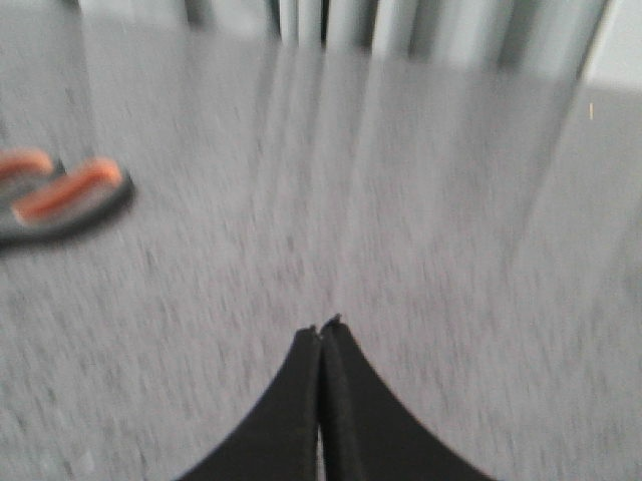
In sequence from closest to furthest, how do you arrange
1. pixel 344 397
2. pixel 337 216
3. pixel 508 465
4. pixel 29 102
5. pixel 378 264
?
1. pixel 344 397
2. pixel 508 465
3. pixel 378 264
4. pixel 337 216
5. pixel 29 102

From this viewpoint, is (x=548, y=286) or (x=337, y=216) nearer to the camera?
(x=548, y=286)

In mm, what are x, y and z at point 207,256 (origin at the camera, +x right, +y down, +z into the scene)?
(-56, 12, 234)

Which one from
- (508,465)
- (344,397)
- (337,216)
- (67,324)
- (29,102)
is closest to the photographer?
(344,397)

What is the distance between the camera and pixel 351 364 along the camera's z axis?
9.2cm

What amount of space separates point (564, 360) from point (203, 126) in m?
0.278

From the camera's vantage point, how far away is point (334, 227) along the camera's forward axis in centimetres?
26.7

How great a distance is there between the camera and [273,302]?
0.213 meters

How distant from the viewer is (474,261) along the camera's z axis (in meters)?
0.257

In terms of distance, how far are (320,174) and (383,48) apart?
38.0 centimetres

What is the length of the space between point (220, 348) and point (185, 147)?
0.182 meters

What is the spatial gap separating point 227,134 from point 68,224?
0.480 ft

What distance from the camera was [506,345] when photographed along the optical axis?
0.679 ft

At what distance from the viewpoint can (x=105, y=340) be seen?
18.5cm

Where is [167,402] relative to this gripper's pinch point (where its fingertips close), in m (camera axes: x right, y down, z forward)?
(-0.054, 0.026, 0.049)

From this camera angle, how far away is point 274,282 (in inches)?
8.81

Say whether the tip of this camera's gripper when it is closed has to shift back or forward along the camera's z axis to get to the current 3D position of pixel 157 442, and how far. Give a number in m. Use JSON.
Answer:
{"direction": "forward", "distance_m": 0.037}

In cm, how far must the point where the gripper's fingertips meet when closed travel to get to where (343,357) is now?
2.3

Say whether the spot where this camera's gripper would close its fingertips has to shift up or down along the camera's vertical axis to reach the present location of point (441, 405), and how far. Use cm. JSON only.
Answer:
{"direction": "down", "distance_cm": 3.1}

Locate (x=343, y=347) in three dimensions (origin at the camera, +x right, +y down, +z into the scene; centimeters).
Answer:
(0.4, 2.4, 10.0)

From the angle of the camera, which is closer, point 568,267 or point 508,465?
point 508,465

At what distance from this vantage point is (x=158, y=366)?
0.178 m

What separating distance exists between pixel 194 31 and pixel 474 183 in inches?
16.16

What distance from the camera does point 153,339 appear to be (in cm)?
18.8

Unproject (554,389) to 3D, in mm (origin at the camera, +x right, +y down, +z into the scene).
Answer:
(88, 61, 190)

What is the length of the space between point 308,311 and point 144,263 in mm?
79

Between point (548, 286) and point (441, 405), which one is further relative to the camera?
point (548, 286)
